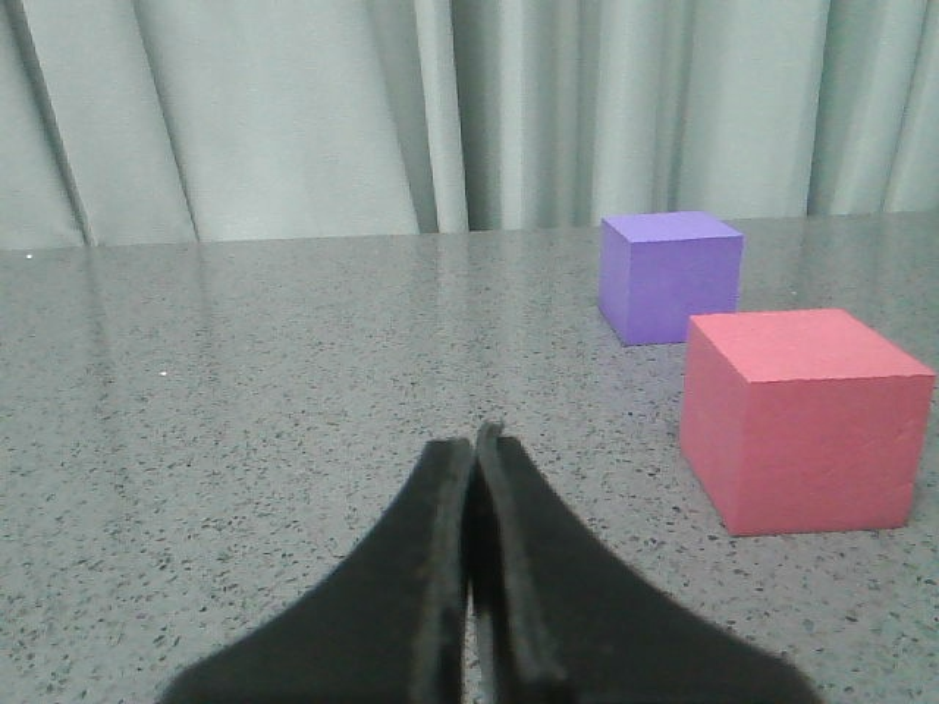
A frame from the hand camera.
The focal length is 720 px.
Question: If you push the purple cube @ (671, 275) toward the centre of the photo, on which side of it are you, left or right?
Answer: right

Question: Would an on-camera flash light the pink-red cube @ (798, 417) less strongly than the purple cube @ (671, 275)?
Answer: no

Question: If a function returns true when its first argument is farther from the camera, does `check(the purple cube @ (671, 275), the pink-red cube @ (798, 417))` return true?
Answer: yes

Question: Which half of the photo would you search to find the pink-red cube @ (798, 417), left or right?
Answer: right

